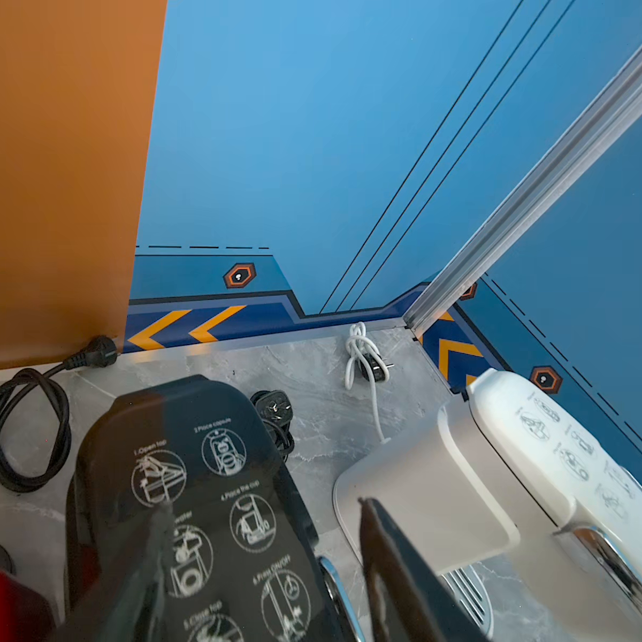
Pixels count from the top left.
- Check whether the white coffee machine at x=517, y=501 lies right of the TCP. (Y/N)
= Y
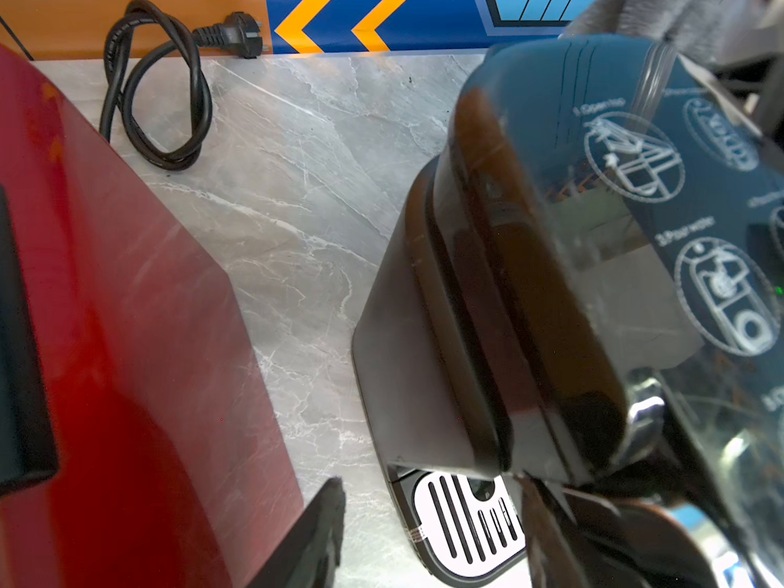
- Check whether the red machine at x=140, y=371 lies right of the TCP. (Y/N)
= N
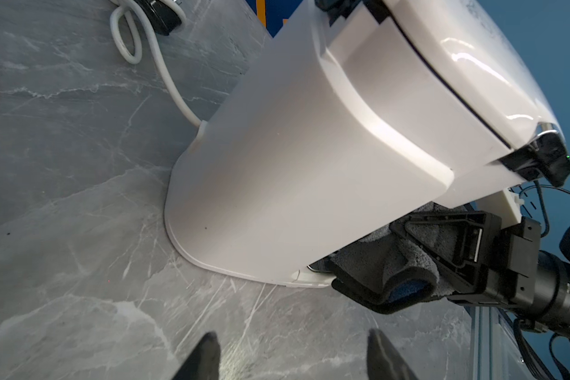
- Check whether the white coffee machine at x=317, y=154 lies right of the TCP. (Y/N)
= Y
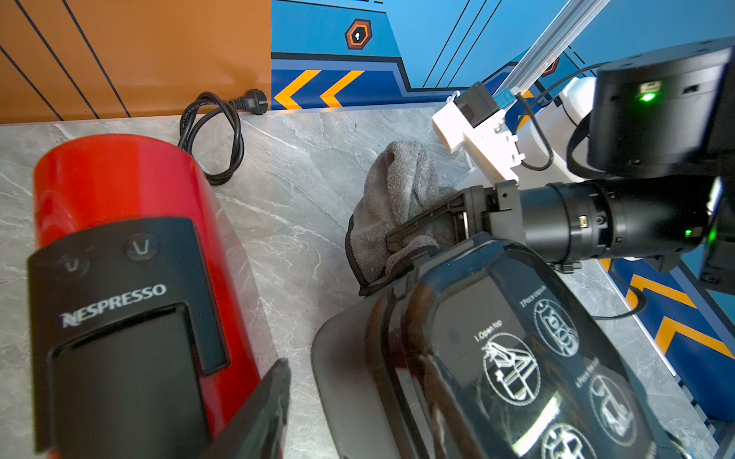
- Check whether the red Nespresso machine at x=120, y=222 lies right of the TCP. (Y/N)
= N
